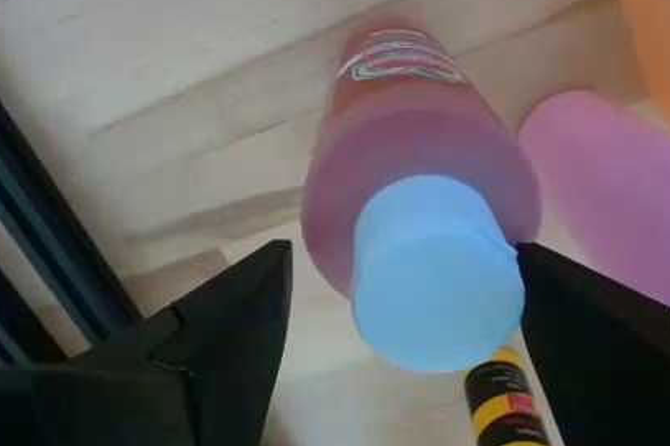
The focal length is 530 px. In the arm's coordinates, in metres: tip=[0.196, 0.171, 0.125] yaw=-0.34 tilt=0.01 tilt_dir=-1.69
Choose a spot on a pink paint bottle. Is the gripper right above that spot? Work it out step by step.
Pink paint bottle: at (422, 206)
Where the gripper would land: (401, 264)
Gap right in the picture ~ 0.003 m
Gap up in the picture ~ 0.015 m
Picture right, in the arm's axes = (cos(yaw), sin(yaw)) = (cos(-0.34), sin(-0.34)) = (0.943, -0.333)
Picture up, in the arm's axes = (-sin(yaw), cos(yaw)) = (0.333, 0.943)
Move = gap right * picture right + gap up * picture up = 0.003 * (0.943, -0.333) + 0.015 * (0.333, 0.943) = (0.008, 0.013) m
Target = tip + move = (0.196, 0.171) + (0.008, 0.013) = (0.204, 0.184) m
Length of the move = sqrt(0.008**2 + 0.013**2) = 0.015 m
Lined up (within 0.02 m)? 0.015 < 0.02, so yes
